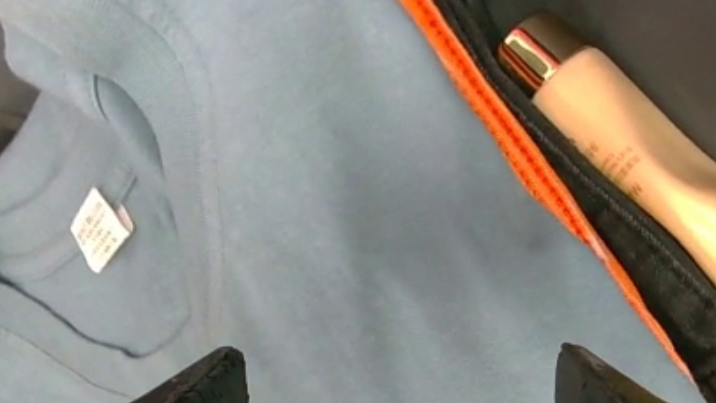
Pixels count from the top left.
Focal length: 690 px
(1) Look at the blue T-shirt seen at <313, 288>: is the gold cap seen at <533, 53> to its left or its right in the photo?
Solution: Right
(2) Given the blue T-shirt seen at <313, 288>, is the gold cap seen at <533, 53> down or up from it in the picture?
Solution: Up
